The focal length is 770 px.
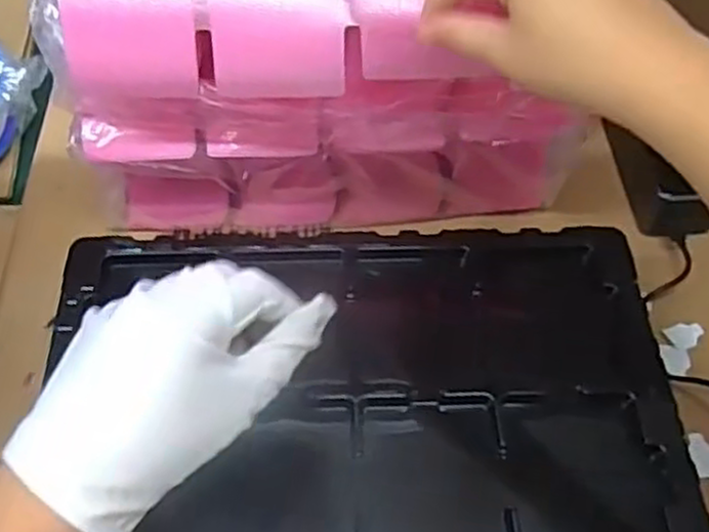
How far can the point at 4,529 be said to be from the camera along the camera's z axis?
29.9cm

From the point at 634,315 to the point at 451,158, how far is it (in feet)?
0.574

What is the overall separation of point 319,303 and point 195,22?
0.564 ft

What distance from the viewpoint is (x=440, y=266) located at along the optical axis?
619 mm

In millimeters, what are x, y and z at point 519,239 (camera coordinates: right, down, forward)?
(112, -19, 531)

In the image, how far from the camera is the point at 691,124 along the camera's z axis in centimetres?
29.2

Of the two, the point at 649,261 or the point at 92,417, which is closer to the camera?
the point at 92,417

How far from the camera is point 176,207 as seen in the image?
1.917ft

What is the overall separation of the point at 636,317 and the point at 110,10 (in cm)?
36.7

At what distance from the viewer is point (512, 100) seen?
48.8 cm

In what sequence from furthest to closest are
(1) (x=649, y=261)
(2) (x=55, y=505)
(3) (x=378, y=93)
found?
1. (1) (x=649, y=261)
2. (3) (x=378, y=93)
3. (2) (x=55, y=505)

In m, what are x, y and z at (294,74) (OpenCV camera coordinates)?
(-0.034, -0.106, 0.423)

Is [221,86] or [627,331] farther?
[627,331]

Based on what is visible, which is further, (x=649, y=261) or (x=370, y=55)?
(x=649, y=261)

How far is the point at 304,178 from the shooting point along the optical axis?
52.8cm

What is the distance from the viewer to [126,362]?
0.322 m

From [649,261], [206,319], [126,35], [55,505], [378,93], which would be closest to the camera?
[55,505]

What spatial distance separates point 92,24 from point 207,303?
0.188m

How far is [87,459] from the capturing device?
30.4 centimetres

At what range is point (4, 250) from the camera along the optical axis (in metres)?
0.583

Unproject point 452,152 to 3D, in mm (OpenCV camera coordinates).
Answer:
(73, -86, 584)

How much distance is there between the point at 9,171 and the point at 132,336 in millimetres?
387

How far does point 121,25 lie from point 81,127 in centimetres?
10.5
